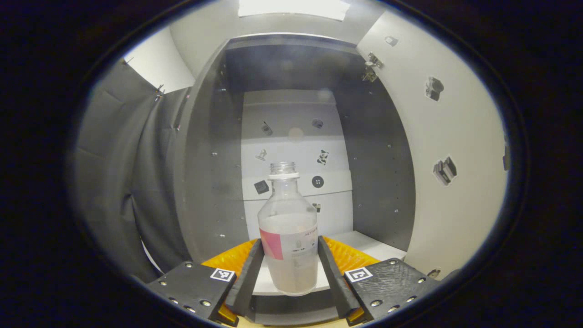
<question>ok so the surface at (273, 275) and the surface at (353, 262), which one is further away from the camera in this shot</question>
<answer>the surface at (273, 275)</answer>
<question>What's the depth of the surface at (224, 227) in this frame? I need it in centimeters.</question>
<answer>23.8 cm</answer>
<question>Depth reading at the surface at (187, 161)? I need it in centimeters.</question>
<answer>14.7 cm</answer>
